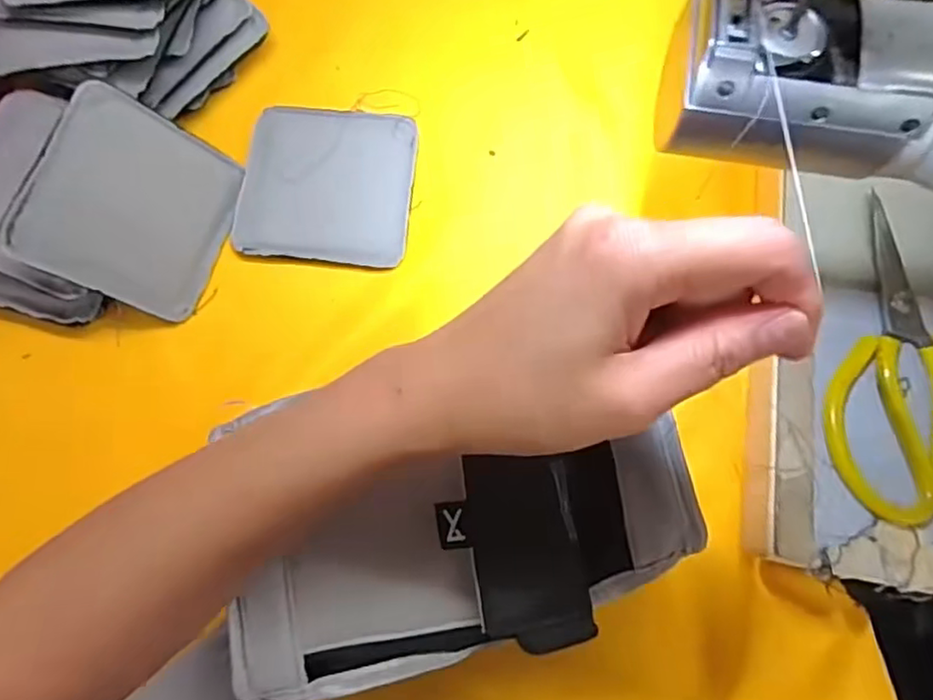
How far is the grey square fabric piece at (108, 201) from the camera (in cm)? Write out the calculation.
Edges: (33, 167), (219, 253)
Physical size ≈ 14.2 cm
Size in the image = √((219 − 33)² + (253 − 167)²) = 205 px
Focal length ≈ 620 px
Distance = focal length × physical size ÷ size in the image = 620 × 14.2 ÷ 205 = 42.9 cm
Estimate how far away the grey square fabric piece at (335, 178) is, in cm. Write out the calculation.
Edges: (240, 188), (412, 187)
Physical size ≈ 13.3 cm
Size in the image = √((412 − 240)² + (188 − 187)²) = 172 px
Distance = focal length × physical size ÷ size in the image = 620 × 13.3 ÷ 172 = 47.9 cm
